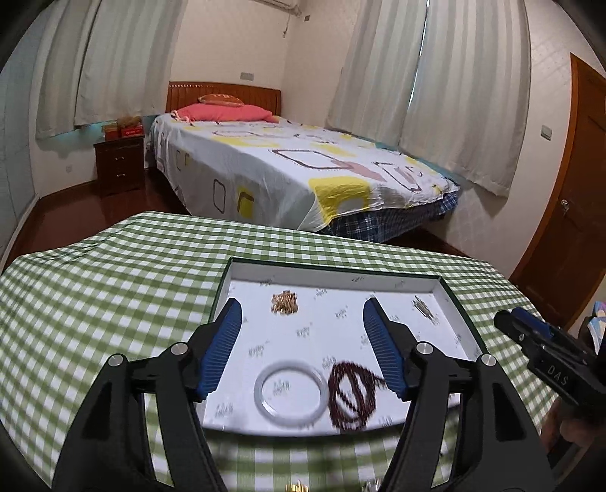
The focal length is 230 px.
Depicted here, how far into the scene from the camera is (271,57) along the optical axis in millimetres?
2081

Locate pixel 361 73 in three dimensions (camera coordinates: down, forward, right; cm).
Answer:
(-149.5, 159.3, 51.0)

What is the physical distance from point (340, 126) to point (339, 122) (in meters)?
0.035

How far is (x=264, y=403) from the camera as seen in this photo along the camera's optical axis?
0.559ft

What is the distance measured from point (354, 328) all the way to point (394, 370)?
20.5 cm

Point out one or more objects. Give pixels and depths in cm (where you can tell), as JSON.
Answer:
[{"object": "dark red bead string", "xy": [352, 397]}, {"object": "bed", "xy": [288, 167], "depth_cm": 56.4}, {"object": "nightstand", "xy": [119, 165], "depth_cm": 137.2}, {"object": "thin silver chain", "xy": [426, 309]}, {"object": "white bangle", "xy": [291, 394]}, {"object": "shallow white tray", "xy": [242, 276], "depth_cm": 30.1}]

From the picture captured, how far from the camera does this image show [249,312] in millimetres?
261

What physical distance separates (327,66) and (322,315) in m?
2.499

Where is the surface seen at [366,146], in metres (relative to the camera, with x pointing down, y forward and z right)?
(-0.673, 1.466, 0.429)

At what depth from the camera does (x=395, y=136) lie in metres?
1.595

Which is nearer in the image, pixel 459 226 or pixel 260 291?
pixel 260 291

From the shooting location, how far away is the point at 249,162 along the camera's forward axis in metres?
0.608

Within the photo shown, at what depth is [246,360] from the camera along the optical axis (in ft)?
0.678

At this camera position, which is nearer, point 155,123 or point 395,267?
point 395,267

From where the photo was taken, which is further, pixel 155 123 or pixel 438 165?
pixel 155 123

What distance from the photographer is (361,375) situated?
209 mm

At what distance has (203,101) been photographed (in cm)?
170.5

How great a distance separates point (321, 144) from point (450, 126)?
0.976 m
